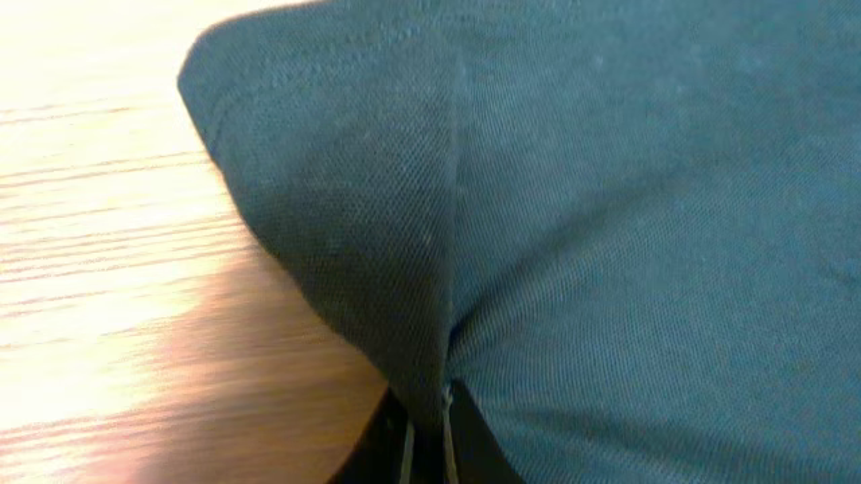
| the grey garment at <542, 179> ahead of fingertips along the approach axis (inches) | 1.5 |
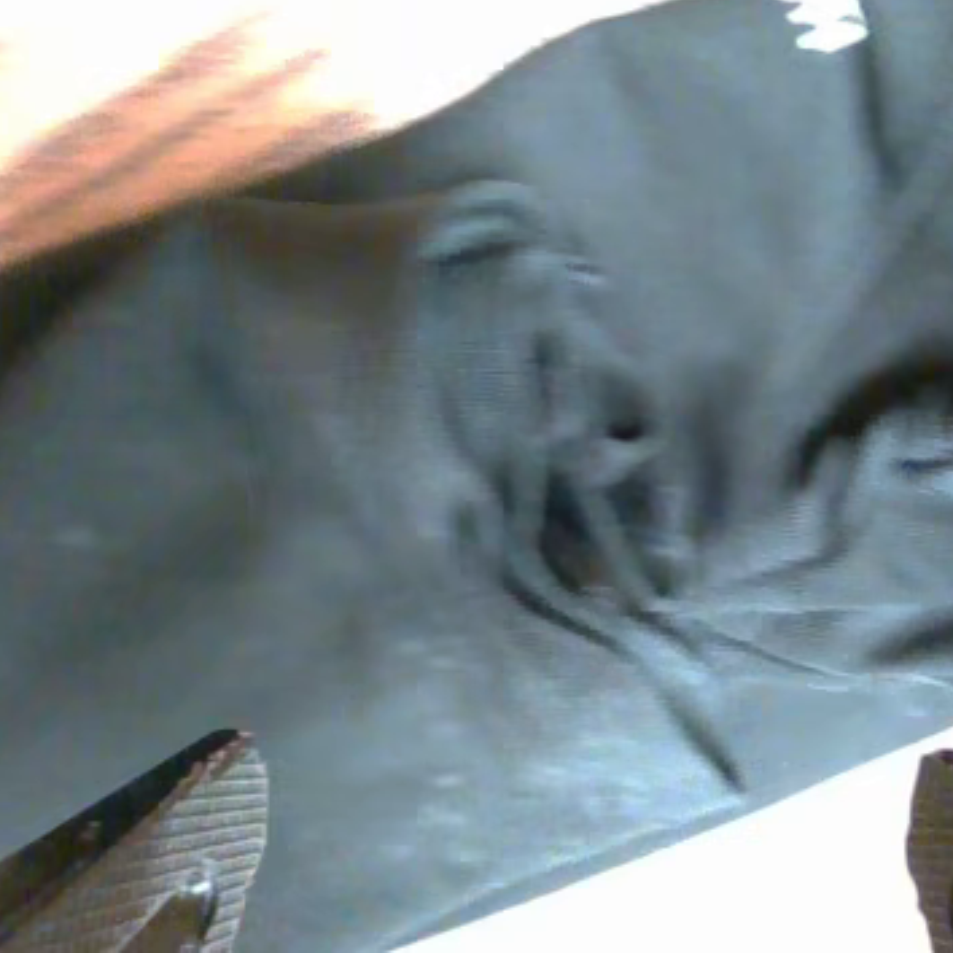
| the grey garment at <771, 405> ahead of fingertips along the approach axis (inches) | 3.8 |
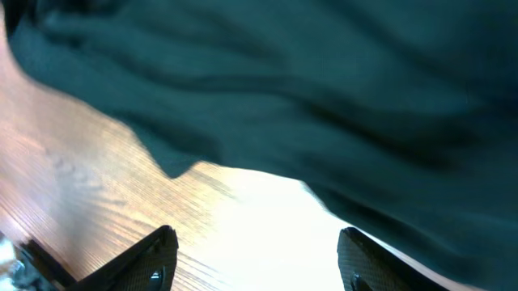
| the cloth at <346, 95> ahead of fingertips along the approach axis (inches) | 4.2 |
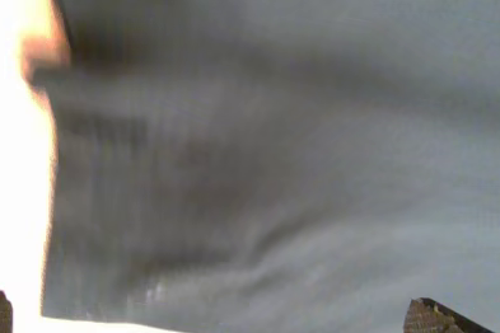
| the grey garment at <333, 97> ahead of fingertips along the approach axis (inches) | 3.6 |
